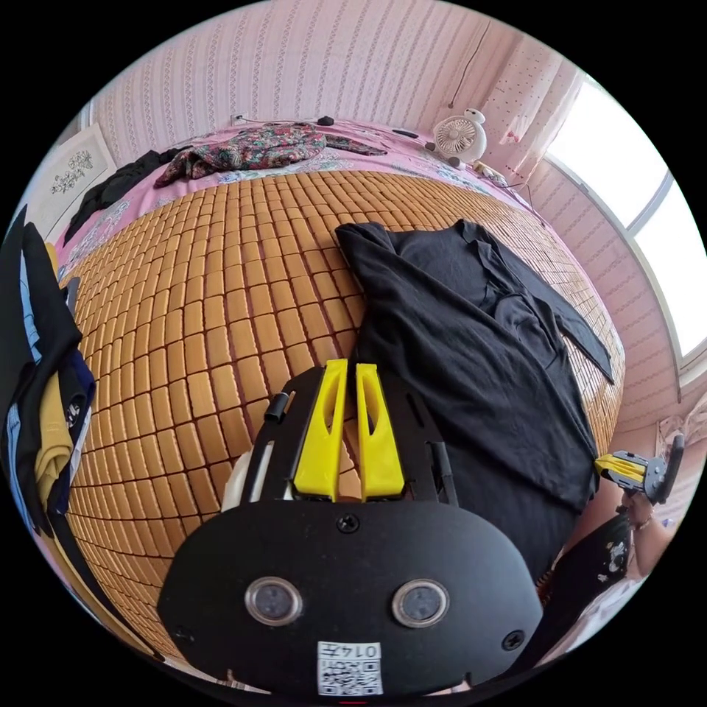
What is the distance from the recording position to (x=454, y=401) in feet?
0.645

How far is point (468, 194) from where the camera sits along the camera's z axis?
491 mm

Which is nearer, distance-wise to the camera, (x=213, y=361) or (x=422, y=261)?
(x=213, y=361)

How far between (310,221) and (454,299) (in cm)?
24.8

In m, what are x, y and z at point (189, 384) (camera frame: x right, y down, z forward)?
(-0.164, 0.023, 0.165)

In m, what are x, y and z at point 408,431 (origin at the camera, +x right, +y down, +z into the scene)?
(0.021, 0.028, 0.079)

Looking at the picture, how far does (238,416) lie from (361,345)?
136mm

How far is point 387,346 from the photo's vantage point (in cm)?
20.3

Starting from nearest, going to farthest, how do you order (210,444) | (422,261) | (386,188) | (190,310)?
(210,444), (190,310), (422,261), (386,188)

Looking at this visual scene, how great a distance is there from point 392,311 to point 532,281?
1.365 ft

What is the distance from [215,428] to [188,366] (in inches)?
2.77

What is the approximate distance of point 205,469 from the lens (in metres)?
0.143

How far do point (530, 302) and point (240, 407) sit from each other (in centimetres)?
46.8

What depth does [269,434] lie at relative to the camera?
0.247 ft

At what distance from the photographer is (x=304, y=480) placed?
61 millimetres

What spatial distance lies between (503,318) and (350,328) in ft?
0.738

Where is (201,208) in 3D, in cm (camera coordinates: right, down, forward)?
(-29.4, -29.0, 26.2)

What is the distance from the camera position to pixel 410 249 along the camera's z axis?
287 mm

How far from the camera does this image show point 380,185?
0.375 m

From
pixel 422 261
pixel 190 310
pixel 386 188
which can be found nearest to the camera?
pixel 190 310

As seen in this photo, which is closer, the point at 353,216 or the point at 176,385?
the point at 176,385

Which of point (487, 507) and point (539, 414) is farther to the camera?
point (539, 414)

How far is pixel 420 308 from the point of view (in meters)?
0.224
